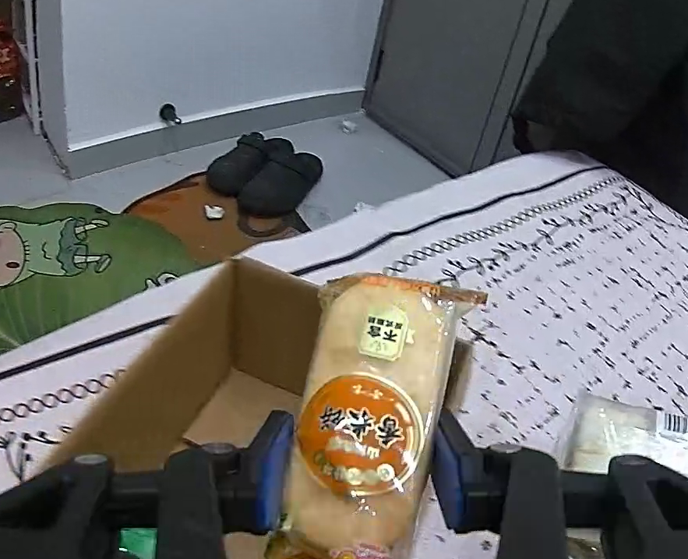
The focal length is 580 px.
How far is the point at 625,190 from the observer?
639 mm

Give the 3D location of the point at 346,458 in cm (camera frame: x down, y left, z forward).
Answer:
(3.9, 0.0, 12.4)

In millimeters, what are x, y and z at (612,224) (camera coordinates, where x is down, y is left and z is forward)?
(-60, -294, 587)

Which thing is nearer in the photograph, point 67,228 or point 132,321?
point 132,321

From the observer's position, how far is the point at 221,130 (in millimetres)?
1433

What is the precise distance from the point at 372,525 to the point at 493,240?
44.5 centimetres

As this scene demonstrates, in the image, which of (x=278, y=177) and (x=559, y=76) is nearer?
(x=559, y=76)

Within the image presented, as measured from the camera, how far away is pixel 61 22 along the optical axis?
101.8 centimetres

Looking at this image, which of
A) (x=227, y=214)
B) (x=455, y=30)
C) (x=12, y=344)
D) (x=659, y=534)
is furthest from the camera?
(x=455, y=30)

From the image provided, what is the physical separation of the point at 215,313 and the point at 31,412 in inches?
5.52

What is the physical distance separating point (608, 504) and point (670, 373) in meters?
0.416

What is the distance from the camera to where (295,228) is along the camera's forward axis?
1.239 meters

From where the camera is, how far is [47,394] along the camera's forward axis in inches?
13.27

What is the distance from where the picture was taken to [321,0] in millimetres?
1387

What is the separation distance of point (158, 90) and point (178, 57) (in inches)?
3.62

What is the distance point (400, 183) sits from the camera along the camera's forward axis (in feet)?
4.787

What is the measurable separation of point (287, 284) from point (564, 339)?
0.807 ft

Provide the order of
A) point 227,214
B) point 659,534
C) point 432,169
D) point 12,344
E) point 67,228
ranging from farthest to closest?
1. point 432,169
2. point 227,214
3. point 67,228
4. point 12,344
5. point 659,534

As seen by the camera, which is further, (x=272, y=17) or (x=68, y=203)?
(x=272, y=17)

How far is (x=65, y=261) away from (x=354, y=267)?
791 mm

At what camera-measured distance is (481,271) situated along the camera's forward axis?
497 millimetres

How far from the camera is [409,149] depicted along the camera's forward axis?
5.242 ft

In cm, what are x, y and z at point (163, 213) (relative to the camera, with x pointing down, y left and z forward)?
(-14.2, 38.8, 119.9)
